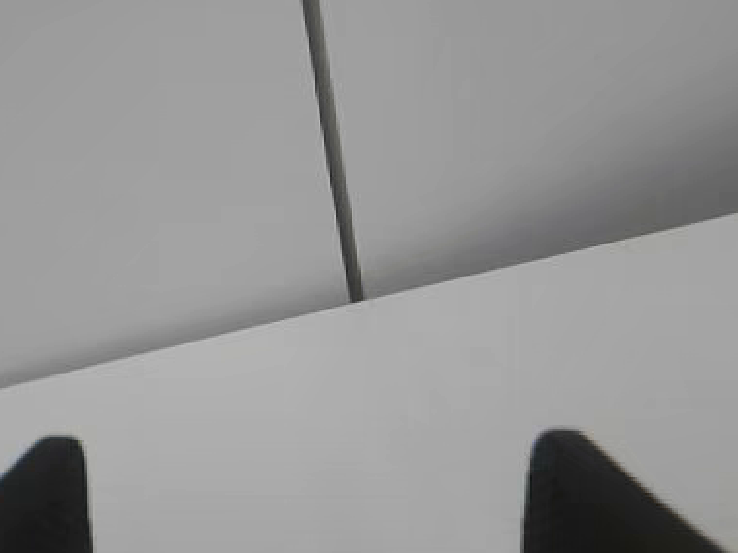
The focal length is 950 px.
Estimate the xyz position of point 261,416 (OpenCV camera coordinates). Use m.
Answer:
(-0.049, 0.063, 0.432)

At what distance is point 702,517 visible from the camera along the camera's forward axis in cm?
36.3

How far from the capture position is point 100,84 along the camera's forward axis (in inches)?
16.71

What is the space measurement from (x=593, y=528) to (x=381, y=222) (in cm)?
42.0

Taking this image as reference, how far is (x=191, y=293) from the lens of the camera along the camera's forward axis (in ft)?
1.65

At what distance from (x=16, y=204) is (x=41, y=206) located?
0.01 m

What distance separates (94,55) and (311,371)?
0.18 meters

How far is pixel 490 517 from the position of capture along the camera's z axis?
0.37 m

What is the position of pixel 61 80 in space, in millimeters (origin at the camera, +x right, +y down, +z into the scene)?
(-139, -88, 418)

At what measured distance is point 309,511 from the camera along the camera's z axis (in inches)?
15.17

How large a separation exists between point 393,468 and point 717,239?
212mm

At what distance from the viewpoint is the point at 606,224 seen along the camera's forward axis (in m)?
0.56

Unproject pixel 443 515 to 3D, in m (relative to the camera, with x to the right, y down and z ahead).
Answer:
(0.028, 0.091, 0.376)

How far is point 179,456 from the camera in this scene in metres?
0.42

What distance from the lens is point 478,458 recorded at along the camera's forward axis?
15.62 inches

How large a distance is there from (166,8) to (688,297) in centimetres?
27.3

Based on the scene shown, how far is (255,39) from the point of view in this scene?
1.421 feet

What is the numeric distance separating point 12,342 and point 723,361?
13.41 inches
